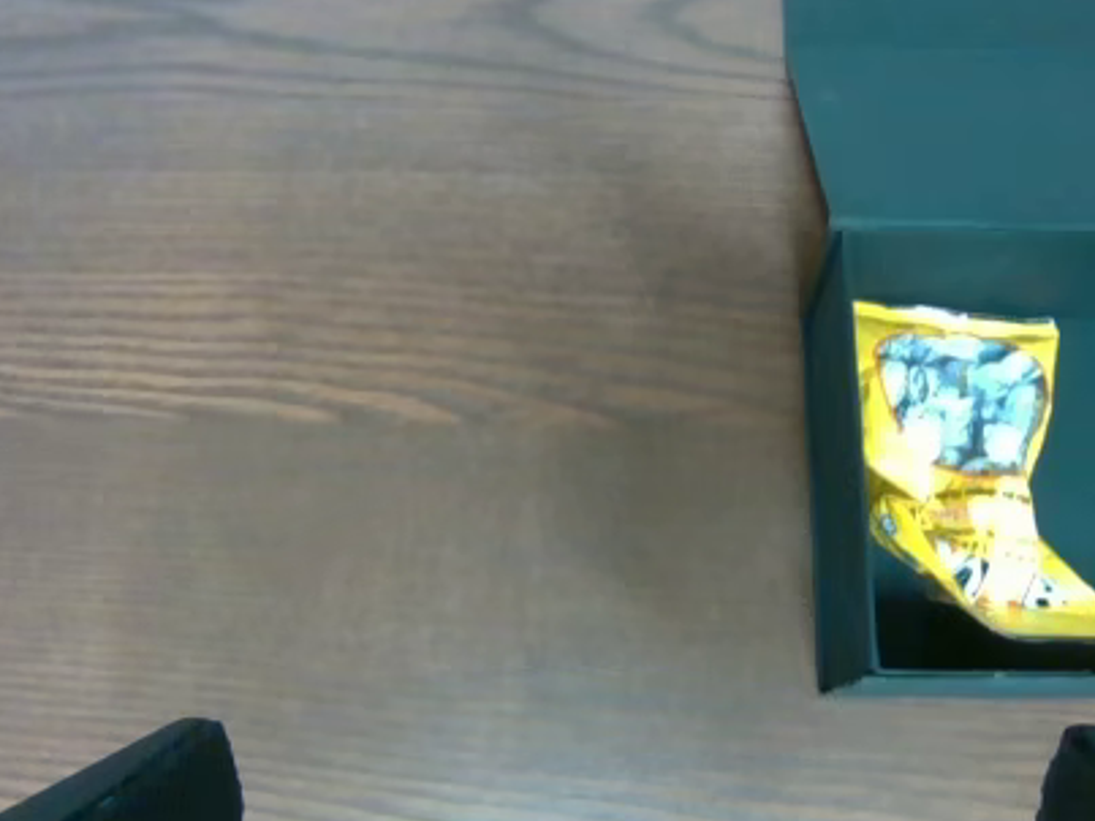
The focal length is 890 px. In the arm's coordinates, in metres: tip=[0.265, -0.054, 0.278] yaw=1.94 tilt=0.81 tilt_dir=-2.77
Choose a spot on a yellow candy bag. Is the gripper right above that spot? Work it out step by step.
Yellow candy bag: at (955, 368)
Where the gripper would land: (630, 779)
Error right in the picture ~ 0.141 m
Error up in the picture ~ 0.170 m
Picture right, in the arm's axes = (cos(yaw), sin(yaw)) = (cos(1.94), sin(1.94)) = (-0.361, 0.933)
Picture up, in the arm's axes = (-sin(yaw), cos(yaw)) = (-0.933, -0.361)
Move = error right * picture right + error up * picture up = 0.141 * (-0.361, 0.933) + 0.170 * (-0.933, -0.361) = (-0.210, 0.070) m
New position = tip + move = (0.265, -0.054) + (-0.210, 0.070) = (0.055, 0.016) m
Distance to move = sqrt((-0.210)**2 + 0.070**2) = 0.221 m
Lined up (within 0.02 m)? 0.221 >= 0.02, so no
